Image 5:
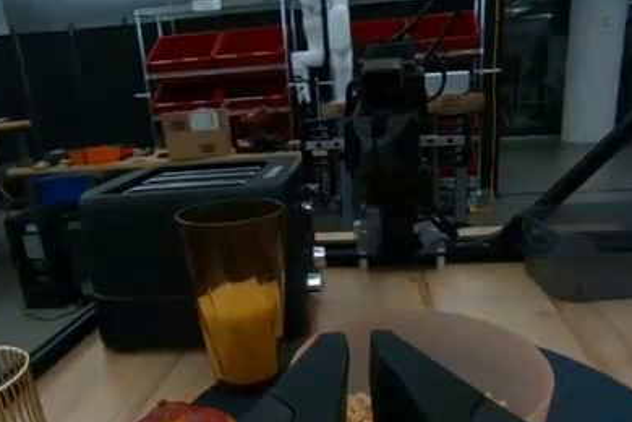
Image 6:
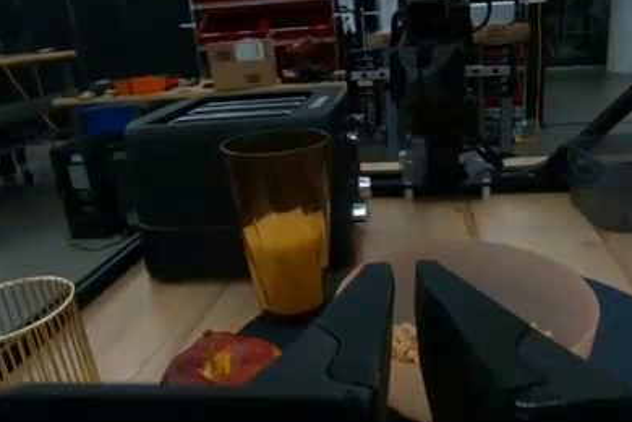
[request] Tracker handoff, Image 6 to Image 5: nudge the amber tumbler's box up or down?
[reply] down
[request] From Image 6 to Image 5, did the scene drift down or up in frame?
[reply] down
